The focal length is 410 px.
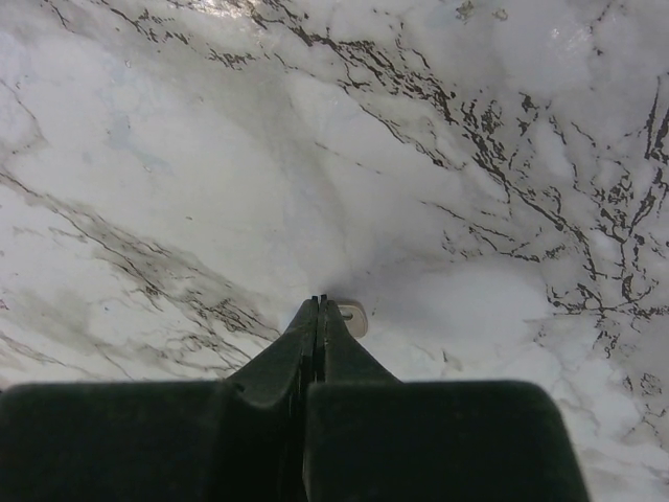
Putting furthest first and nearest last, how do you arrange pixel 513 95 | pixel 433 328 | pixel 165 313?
pixel 165 313, pixel 433 328, pixel 513 95

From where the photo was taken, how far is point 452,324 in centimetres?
15.4

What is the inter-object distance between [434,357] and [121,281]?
0.447 feet

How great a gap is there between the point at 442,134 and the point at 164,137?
0.277 ft

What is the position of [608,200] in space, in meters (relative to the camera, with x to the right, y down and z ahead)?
(0.075, -0.015, 0.113)

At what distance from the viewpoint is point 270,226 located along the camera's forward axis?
142mm

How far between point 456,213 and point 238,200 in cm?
7.0

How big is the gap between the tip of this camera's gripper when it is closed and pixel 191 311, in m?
0.065

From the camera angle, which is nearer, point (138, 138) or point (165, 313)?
point (138, 138)

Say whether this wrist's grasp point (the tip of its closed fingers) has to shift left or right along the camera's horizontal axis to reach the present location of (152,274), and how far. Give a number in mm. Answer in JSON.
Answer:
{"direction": "left", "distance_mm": 71}

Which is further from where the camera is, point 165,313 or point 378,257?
point 165,313

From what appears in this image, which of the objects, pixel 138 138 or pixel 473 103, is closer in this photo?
pixel 473 103

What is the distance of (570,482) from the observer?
0.029m

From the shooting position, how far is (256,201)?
0.447 ft

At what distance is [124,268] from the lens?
0.558 ft

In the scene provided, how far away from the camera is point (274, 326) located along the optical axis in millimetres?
175

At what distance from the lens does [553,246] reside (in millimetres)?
125

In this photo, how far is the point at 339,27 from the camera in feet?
0.326

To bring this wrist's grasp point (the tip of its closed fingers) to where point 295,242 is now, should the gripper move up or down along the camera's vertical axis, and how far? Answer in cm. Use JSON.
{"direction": "up", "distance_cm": 2.4}

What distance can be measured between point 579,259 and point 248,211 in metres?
0.107

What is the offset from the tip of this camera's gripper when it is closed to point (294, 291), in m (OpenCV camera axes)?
(-0.011, -0.005, 0.010)

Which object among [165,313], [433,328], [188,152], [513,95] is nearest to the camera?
[513,95]

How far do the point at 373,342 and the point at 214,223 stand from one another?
79mm

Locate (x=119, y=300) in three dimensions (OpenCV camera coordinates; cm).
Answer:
(-9.9, 2.1, 18.5)

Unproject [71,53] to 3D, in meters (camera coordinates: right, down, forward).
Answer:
(-0.076, -0.057, 0.117)

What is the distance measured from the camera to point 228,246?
5.95 inches

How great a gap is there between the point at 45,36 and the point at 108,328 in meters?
0.134
